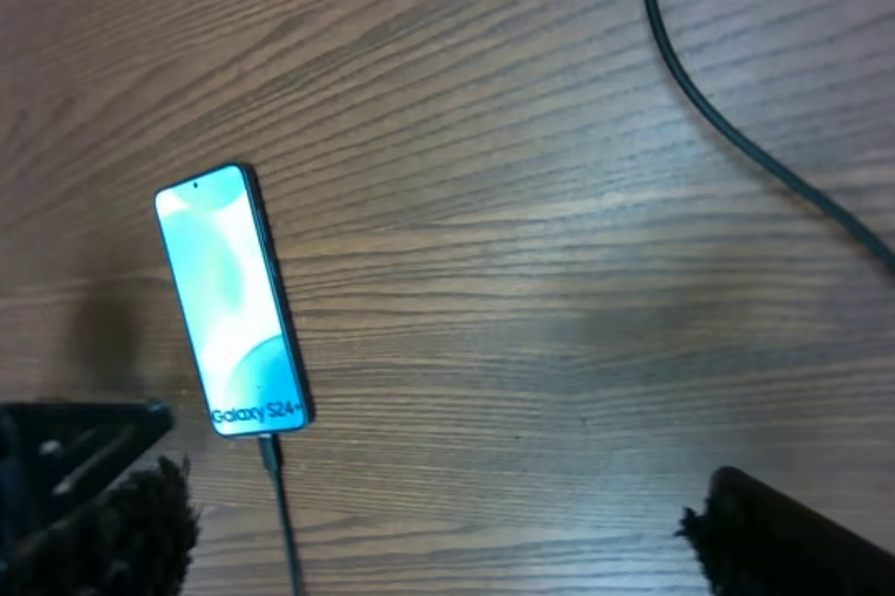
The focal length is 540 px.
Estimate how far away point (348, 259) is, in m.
0.30
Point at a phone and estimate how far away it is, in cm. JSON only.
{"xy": [209, 212], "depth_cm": 31.7}
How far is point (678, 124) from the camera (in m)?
0.23
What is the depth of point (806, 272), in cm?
22.1
